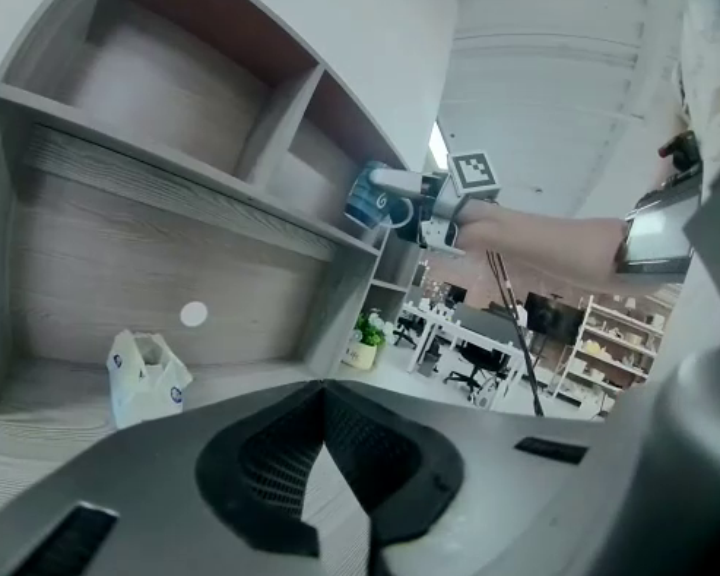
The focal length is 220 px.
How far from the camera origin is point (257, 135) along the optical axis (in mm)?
267

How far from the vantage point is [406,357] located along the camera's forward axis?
3266mm

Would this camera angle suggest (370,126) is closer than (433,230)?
No

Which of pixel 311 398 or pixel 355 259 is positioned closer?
pixel 311 398

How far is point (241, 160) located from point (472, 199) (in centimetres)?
35.2

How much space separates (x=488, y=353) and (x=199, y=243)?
3167 millimetres

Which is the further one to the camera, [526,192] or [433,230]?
[526,192]

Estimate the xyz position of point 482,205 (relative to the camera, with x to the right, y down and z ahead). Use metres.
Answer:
(0.170, -0.108, 0.274)

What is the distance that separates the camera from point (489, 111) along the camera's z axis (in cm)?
171.2

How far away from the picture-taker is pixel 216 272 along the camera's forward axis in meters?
0.344

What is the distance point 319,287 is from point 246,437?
1.754ft

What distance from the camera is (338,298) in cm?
55.1

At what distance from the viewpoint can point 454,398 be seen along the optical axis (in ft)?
7.844

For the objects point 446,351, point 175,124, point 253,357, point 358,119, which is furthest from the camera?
point 446,351

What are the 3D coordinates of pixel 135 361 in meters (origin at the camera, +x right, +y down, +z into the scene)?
(-0.291, 0.109, 0.199)

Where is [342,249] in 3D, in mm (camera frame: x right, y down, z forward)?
(-44, -100, 559)

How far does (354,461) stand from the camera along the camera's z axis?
0.260 feet

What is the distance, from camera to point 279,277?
46.4 centimetres

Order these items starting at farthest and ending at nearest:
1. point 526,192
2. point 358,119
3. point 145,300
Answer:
point 526,192 > point 358,119 > point 145,300

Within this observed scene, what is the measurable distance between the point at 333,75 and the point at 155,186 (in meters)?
0.306

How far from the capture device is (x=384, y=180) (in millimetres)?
287

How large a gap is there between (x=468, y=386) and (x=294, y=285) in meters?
3.188

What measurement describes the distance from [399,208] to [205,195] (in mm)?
307
